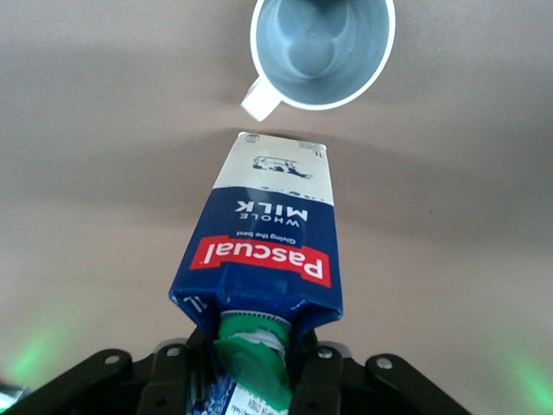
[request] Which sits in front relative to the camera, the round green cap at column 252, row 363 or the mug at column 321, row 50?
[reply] round green cap
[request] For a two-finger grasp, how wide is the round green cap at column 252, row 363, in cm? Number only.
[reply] 2.4
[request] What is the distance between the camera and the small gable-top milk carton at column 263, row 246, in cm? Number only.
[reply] 13.7
